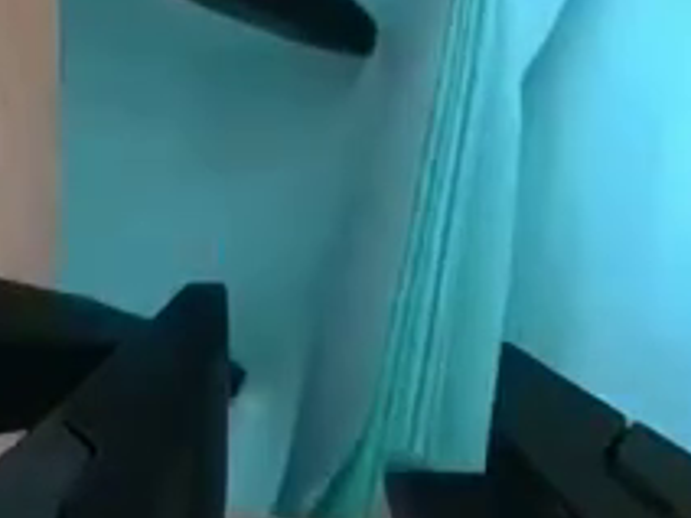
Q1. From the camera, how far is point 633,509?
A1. 6.7 cm

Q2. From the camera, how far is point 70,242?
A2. 13.6 cm

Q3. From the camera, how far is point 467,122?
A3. 10.8 cm

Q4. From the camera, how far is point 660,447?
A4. 7.5 cm

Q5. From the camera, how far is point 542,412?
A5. 8.0 cm

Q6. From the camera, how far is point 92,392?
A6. 7.9 cm

